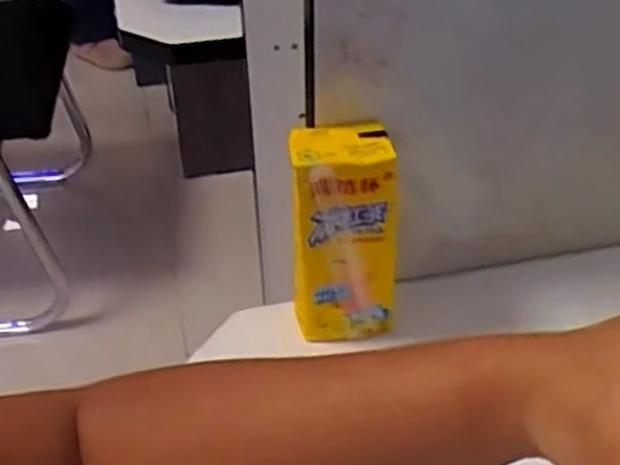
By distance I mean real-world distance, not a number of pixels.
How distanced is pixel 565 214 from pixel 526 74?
0.110 meters

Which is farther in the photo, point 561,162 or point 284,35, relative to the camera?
point 284,35

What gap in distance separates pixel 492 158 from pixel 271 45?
380 millimetres

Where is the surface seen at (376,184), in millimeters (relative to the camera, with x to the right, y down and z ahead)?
(36, -25, 416)

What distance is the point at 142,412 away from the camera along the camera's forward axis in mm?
337

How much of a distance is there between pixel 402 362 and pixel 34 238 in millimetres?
1304

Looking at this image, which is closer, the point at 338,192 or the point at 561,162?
the point at 338,192

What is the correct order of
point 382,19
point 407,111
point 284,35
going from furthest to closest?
1. point 284,35
2. point 407,111
3. point 382,19

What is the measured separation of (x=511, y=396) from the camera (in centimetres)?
26.0

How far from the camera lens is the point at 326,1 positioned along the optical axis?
0.383 metres

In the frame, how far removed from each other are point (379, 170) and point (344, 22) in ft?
0.254

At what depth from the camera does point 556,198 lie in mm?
515

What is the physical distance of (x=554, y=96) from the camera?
1.562ft

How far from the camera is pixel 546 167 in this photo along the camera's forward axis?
1.657 feet

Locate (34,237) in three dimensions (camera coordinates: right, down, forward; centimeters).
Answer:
(-51.6, 0.9, 148.3)

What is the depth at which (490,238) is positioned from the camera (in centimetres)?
52.5

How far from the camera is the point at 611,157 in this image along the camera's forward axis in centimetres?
50.2

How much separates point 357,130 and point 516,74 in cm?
10.9

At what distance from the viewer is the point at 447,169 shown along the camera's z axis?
19.51 inches

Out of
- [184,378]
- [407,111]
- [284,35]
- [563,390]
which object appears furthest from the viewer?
[284,35]

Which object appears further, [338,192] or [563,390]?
[338,192]

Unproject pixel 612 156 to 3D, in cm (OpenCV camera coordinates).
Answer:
(19.7, -4.9, 50.1)

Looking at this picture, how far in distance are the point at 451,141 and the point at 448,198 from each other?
0.042 m
